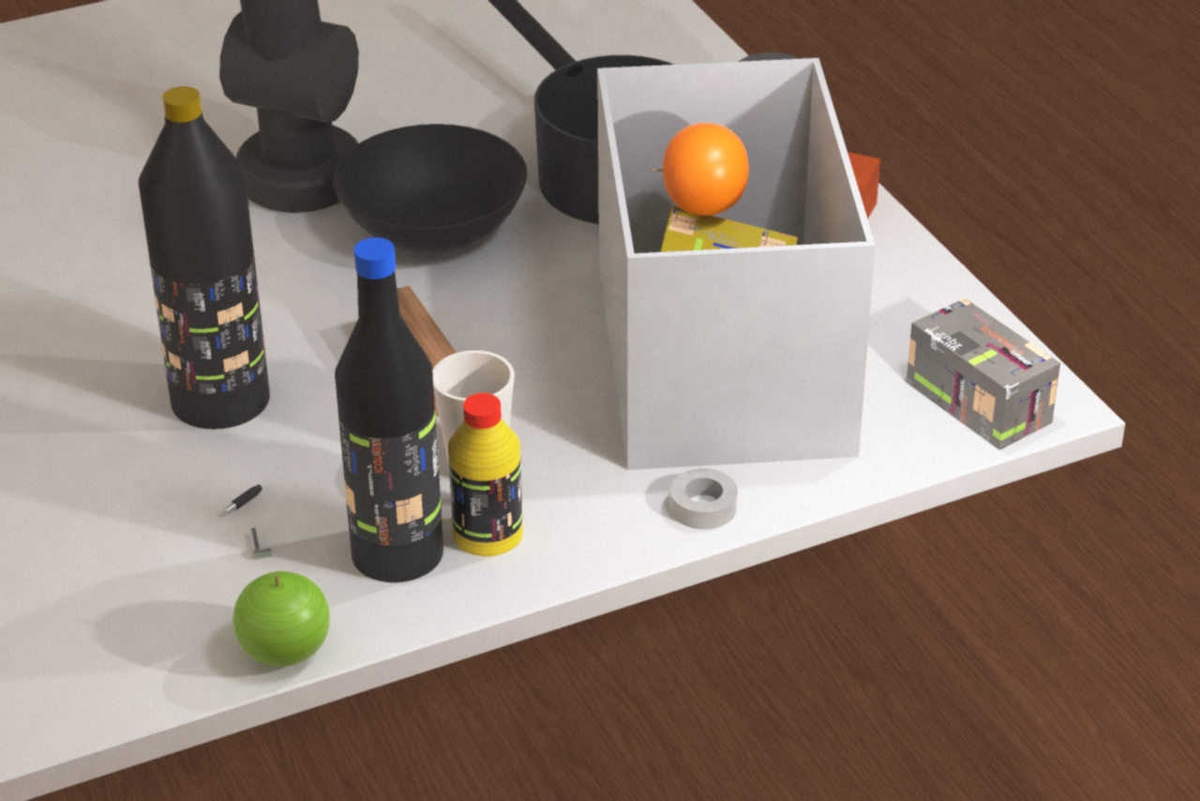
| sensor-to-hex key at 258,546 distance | 199 cm |
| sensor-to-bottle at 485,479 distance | 194 cm |
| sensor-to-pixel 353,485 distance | 192 cm |
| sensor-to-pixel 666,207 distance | 227 cm |
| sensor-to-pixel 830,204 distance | 214 cm |
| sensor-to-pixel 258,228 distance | 237 cm |
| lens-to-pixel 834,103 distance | 392 cm |
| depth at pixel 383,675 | 191 cm |
